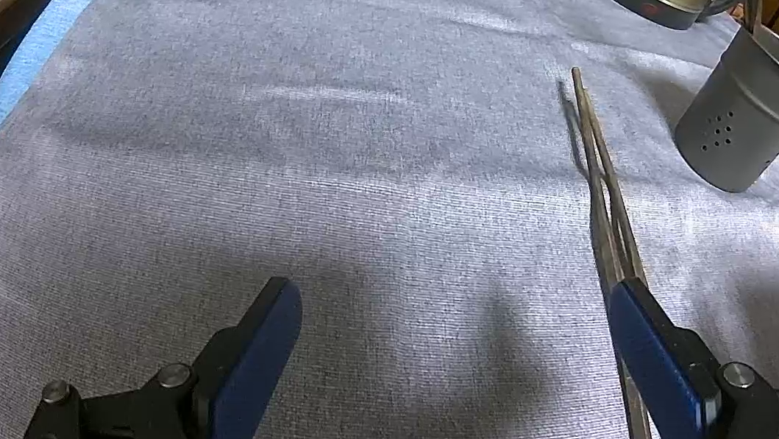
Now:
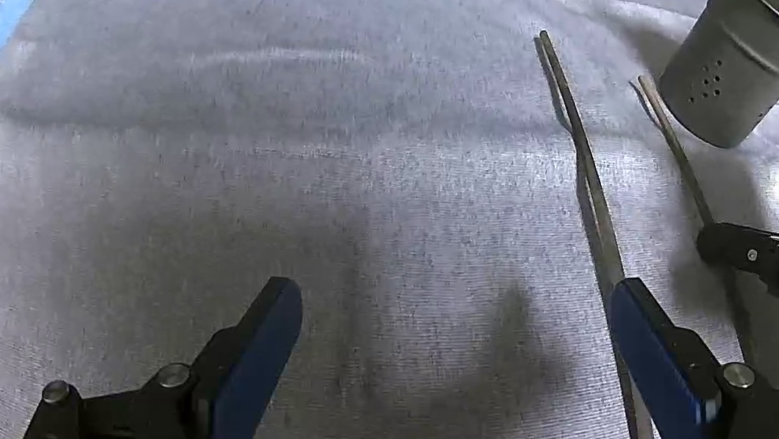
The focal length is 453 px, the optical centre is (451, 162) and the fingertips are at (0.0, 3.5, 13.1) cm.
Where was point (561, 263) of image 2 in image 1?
[587, 294]
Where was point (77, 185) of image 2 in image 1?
[131, 201]
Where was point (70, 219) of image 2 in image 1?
[123, 232]
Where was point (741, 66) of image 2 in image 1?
[751, 117]
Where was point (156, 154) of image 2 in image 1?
[213, 178]
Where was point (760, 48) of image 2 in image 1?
[768, 100]
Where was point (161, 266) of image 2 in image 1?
[219, 283]
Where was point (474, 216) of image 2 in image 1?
[510, 250]
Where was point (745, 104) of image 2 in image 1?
[753, 152]
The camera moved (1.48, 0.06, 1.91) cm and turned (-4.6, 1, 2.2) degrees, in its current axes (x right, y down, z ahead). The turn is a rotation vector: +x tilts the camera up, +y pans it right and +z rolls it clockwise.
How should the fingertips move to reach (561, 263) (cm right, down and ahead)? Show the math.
Match in image 1: (587, 294)
Lens distortion: too large to triangulate
Estimated depth: about 17.7 cm
Right of the camera: about 4.5 cm
Down from the camera: about 4.1 cm
Offset = (right, down, depth) - fingertips = (4.5, 4.1, 17.7) - (0.0, 3.5, 13.1) = (4.5, 0.6, 4.6) cm
Is that point where the fingertips would close? no
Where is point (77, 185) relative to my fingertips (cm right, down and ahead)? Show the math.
Match in image 1: (131, 201)
Lens distortion: too large to triangulate
Estimated depth: about 14.0 cm
Right of the camera: about -15.5 cm
Down from the camera: about 1.0 cm
Offset = (right, down, depth) - fingertips = (-15.5, 1.0, 14.0) - (0.0, 3.5, 13.1) = (-15.5, -2.5, 0.9) cm
Is that point where the fingertips would close? no
